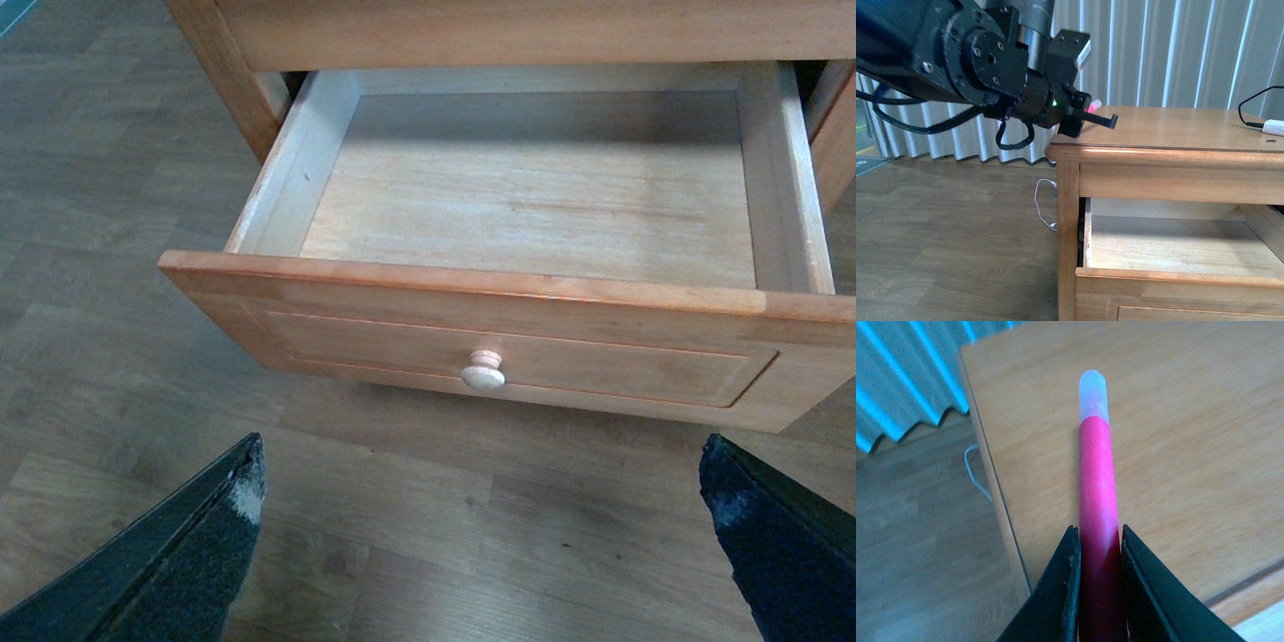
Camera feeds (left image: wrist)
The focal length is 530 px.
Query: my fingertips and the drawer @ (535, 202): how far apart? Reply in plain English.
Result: The separation between the fingertips and the drawer @ (535, 202) measures 33.7 centimetres.
